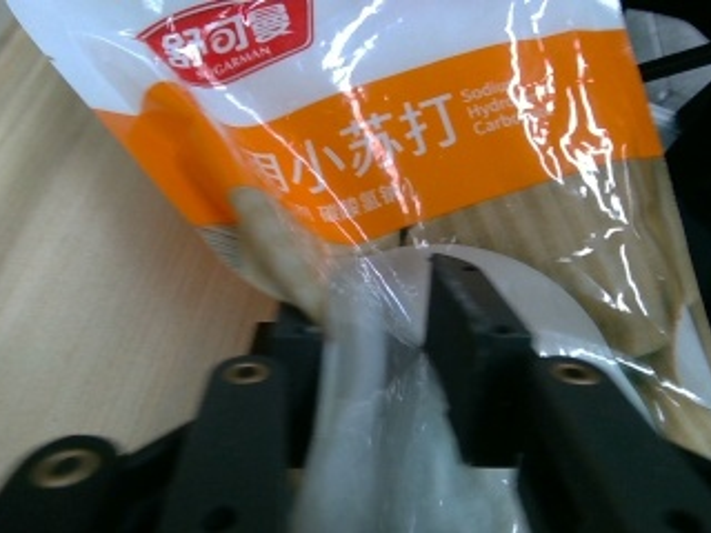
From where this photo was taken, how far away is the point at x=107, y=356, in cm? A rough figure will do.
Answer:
I'd say 11 cm.
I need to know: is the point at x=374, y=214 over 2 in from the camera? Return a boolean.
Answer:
True
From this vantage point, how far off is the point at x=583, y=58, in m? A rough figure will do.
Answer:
Looks like 0.13 m.
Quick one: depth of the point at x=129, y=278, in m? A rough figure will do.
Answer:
That's 0.12 m.
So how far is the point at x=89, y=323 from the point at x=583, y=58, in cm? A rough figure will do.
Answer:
Roughly 14 cm.
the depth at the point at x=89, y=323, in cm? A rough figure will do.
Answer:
About 11 cm from the camera.
